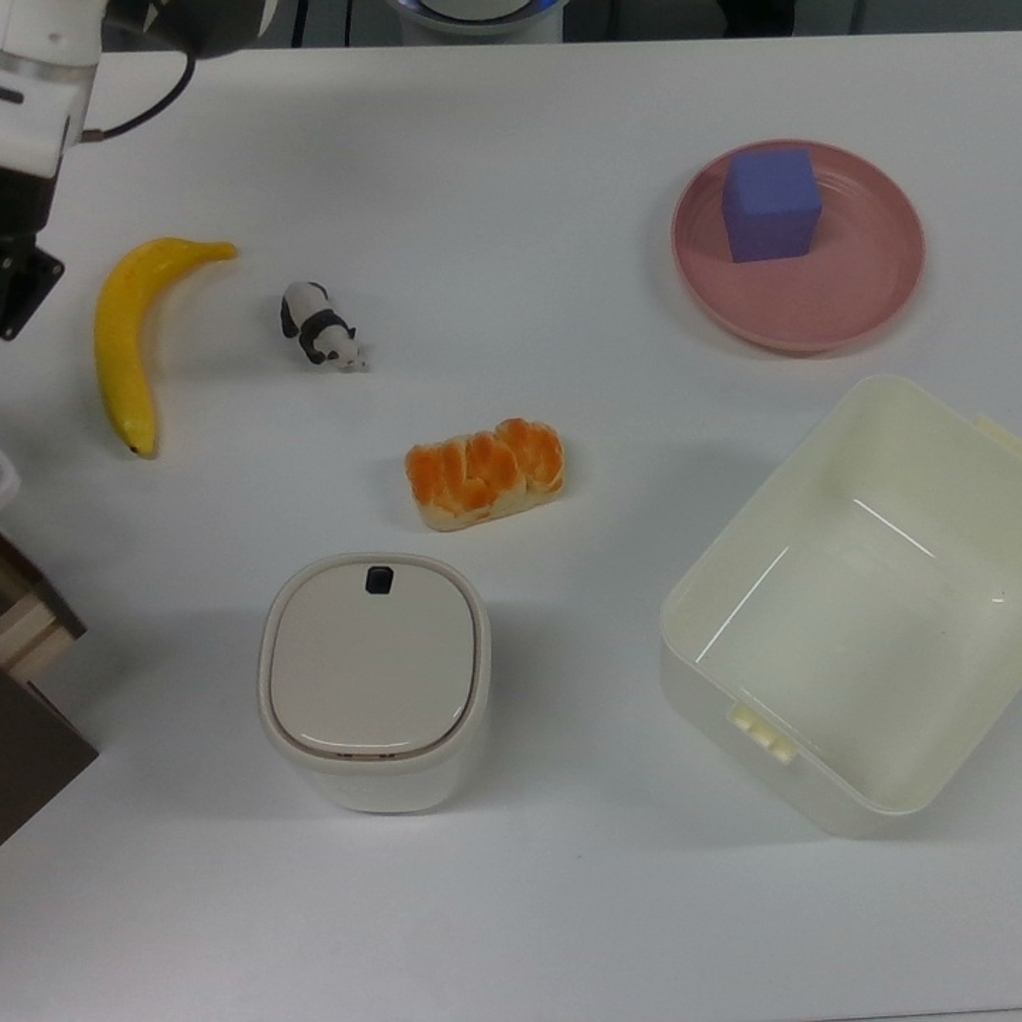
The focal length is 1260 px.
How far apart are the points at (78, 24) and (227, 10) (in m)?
0.10
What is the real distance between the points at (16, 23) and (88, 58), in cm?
4.2
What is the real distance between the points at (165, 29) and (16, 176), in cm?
13.2
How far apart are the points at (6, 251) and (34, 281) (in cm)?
4.1
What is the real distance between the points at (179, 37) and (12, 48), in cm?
12.6
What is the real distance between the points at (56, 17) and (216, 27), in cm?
11.1
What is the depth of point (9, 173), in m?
0.67
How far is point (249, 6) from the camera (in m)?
0.72
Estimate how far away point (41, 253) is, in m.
0.76
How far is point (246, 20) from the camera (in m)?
0.73
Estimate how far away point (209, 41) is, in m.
0.73
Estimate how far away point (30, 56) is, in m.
0.63
